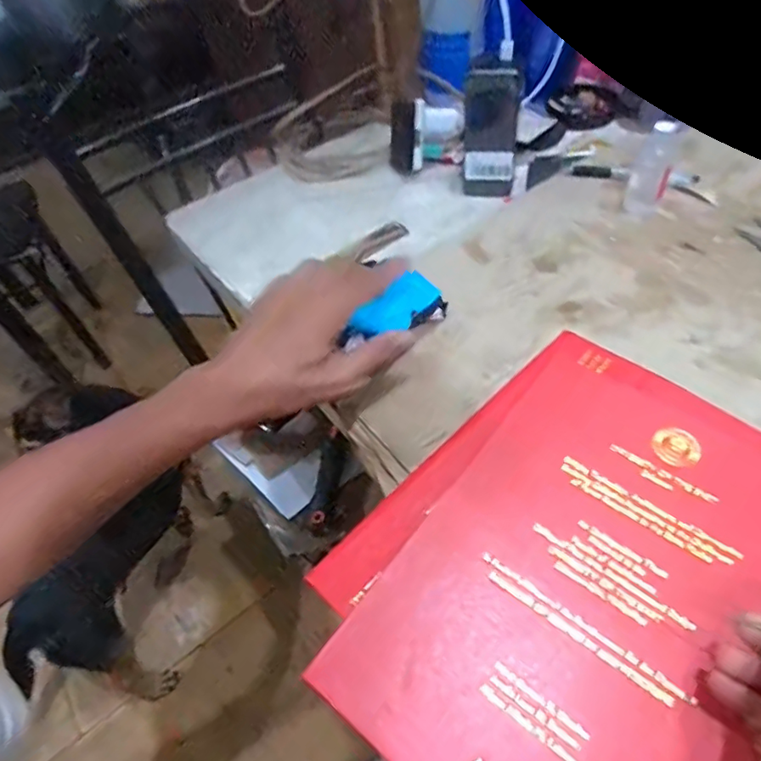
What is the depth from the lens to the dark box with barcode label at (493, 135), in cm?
58.5
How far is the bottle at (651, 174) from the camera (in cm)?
53.9
